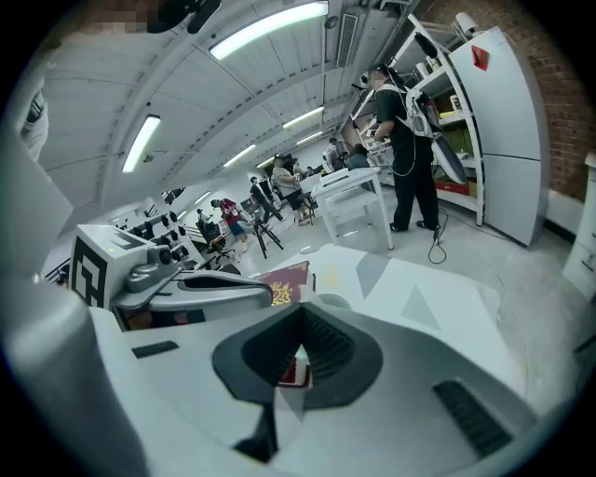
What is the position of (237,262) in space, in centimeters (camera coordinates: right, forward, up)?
(-147.0, 297.9, -59.6)

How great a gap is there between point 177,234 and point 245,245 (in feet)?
5.745

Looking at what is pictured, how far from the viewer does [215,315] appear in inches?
3.57

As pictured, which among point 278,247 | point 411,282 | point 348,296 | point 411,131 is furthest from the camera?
point 278,247

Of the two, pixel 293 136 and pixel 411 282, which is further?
pixel 293 136

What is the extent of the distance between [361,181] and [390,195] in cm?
183.4

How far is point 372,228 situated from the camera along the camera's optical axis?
1735 mm

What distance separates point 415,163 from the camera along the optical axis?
0.960 m

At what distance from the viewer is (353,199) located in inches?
48.69

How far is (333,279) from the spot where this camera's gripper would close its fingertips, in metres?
0.198

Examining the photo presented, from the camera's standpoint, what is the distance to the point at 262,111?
260.2 cm

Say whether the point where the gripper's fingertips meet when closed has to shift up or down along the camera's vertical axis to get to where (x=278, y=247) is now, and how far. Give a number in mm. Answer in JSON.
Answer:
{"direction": "down", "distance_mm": 170}

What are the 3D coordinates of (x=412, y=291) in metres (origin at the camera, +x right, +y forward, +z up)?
(0.165, 0.173, -0.084)

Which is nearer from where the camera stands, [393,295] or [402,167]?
[393,295]

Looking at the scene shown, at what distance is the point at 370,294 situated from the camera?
20.9 centimetres

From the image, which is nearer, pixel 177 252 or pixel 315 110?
pixel 177 252

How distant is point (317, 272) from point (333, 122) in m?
5.930

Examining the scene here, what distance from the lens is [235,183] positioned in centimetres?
452.3

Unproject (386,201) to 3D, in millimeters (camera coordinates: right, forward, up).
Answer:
(1472, 2227, 601)

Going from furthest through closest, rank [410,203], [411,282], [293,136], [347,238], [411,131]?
[293,136]
[347,238]
[410,203]
[411,131]
[411,282]

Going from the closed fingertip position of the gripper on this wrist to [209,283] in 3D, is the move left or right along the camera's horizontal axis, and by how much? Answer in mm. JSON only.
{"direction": "left", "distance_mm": 89}

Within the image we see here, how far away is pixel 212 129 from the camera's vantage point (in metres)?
2.321

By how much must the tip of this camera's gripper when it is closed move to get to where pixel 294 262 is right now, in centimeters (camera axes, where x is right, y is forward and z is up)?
(-2.0, 33.5, -3.1)

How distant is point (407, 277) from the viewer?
196 millimetres

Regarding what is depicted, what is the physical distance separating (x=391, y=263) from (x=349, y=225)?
196.6 centimetres

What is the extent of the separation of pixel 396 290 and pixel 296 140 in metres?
5.556

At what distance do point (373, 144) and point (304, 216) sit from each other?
7.625ft
